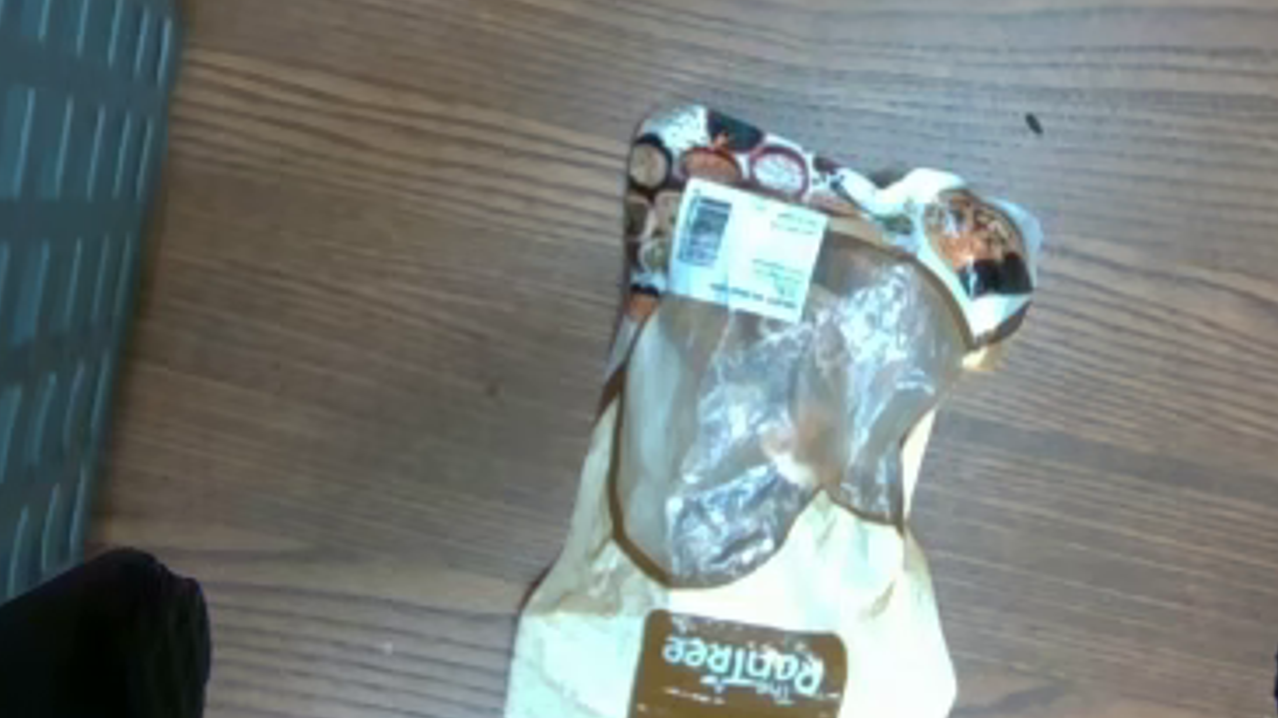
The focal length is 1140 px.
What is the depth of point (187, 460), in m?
0.390
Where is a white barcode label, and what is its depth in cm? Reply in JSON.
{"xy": [747, 236], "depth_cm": 37.9}
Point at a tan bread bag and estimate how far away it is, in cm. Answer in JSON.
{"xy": [733, 649], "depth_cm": 37.4}
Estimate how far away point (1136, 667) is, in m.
0.421
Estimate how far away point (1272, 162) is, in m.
0.427
